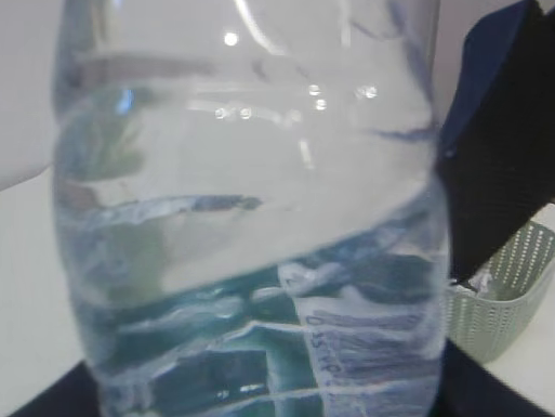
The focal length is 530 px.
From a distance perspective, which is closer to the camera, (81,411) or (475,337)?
(81,411)

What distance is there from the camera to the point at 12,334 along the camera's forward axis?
61.1cm

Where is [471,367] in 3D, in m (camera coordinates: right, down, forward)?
(0.031, 0.025, 0.087)

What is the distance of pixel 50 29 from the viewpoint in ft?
2.853

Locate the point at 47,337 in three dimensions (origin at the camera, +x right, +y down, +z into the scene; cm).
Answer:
(-26.0, 14.5, 60.4)

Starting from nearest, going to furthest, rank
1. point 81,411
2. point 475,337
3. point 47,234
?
1. point 81,411
2. point 475,337
3. point 47,234

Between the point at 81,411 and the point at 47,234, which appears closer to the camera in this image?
the point at 81,411

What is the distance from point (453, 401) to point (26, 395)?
0.559m

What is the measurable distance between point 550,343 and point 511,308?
109mm

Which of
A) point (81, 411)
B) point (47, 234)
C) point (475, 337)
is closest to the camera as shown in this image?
point (81, 411)

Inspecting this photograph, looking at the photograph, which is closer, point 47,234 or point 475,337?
point 475,337

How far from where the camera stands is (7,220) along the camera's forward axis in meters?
0.821

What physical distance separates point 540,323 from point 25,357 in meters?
0.554

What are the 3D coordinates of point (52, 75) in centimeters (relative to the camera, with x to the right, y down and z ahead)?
(-38.4, -22.7, 90.0)

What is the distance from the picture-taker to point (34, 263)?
722 mm

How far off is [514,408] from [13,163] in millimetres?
964

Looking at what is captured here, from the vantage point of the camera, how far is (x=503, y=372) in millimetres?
533

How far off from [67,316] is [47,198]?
1.017 ft

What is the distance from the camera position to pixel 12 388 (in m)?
0.546

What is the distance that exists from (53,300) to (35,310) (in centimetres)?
2.3

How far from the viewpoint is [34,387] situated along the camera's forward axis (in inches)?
21.51

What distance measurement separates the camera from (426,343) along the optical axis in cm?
10.0

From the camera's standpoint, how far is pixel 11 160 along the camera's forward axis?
901 millimetres
